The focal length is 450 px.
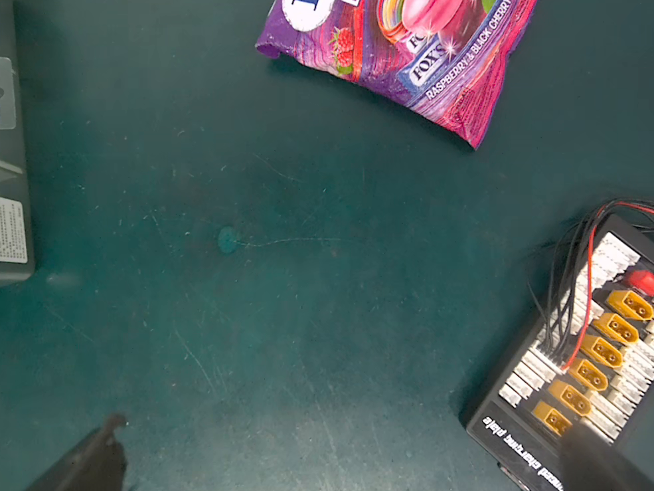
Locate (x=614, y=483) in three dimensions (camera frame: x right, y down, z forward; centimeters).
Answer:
(4.9, 3.8, 8.0)

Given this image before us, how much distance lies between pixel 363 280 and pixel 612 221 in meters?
0.140

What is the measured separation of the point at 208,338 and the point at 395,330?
4.32 inches

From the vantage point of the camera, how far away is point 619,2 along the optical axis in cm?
27.4

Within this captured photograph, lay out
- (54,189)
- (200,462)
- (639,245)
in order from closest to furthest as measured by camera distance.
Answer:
1. (639,245)
2. (200,462)
3. (54,189)

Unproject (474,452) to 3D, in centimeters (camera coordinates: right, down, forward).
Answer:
(8.1, 10.4, 25.5)

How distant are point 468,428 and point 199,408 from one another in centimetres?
14.8

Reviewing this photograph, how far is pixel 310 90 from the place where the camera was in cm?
28.4

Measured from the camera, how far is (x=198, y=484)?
26.6 cm

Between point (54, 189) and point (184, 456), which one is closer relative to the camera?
point (184, 456)

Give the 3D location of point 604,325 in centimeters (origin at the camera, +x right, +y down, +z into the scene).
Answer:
(14.5, 3.8, 23.6)

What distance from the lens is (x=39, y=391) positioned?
278 millimetres

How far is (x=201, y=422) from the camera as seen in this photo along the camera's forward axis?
0.269 metres

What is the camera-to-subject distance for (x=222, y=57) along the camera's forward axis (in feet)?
0.954

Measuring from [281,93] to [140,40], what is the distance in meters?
0.105

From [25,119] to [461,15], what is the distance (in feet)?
0.940

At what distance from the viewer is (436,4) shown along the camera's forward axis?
0.249 m

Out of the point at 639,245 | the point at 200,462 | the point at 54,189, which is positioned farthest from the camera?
the point at 54,189

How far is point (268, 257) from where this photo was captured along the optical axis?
0.902 feet

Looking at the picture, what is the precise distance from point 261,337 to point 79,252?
125 millimetres

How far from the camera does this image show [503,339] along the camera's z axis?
26.0 cm
